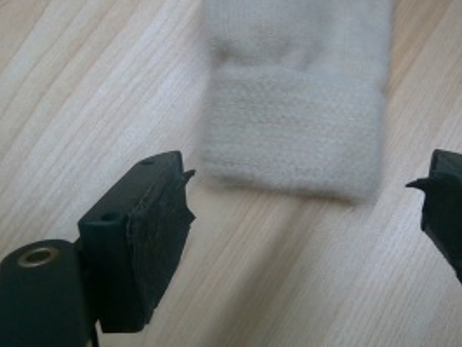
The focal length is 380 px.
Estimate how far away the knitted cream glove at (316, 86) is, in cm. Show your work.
True size ≈ 7.9 cm
Opposite edges: (211, 85), (383, 87)
Size in the image = √((383 − 211)² + (87 − 85)²) = 172 px
Distance from the camera = focal length × true size ÷ size in the image = 380 × 7.9 ÷ 172 = 17.5 cm
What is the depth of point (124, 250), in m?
0.070
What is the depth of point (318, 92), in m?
0.162
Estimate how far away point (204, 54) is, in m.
0.179
